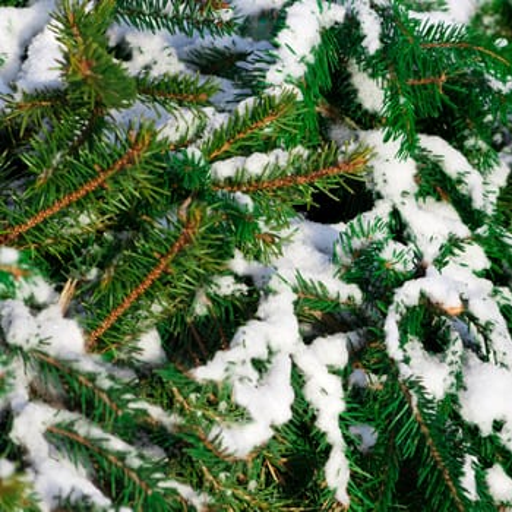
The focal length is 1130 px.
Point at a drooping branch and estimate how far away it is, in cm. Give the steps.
Pixel: (148, 278)
Edges: (87, 347), (201, 212)
Apparent size = sqrt((201 - 87)^2 + (347 - 212)^2) = 177 px
Actual size ≈ 13.0 cm
Distance = focal length * actual size / apparent size = 1130 * 13.0 / 177 = 83.0 cm
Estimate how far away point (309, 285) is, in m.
0.919
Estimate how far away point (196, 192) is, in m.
0.901
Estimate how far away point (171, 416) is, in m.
0.845
